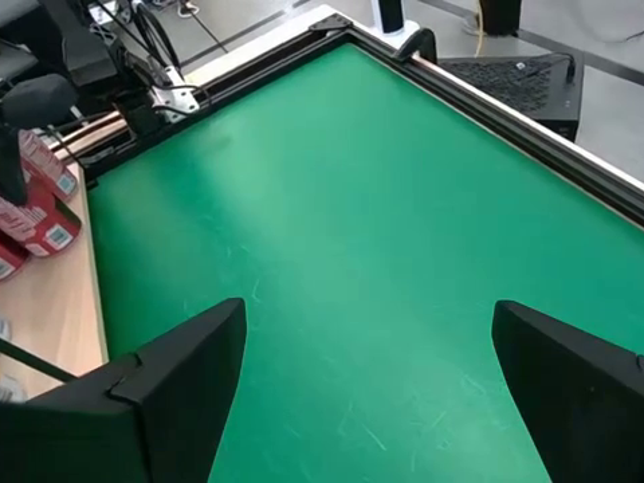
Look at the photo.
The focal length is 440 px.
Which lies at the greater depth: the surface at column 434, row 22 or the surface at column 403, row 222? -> The surface at column 434, row 22.
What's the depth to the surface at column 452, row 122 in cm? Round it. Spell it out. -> Fifty-five centimetres.
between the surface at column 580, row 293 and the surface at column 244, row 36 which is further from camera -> The surface at column 244, row 36.
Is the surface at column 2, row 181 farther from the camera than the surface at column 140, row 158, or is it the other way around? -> The surface at column 140, row 158.
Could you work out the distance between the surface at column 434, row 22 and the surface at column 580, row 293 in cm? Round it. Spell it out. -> Two hundred forty-nine centimetres.
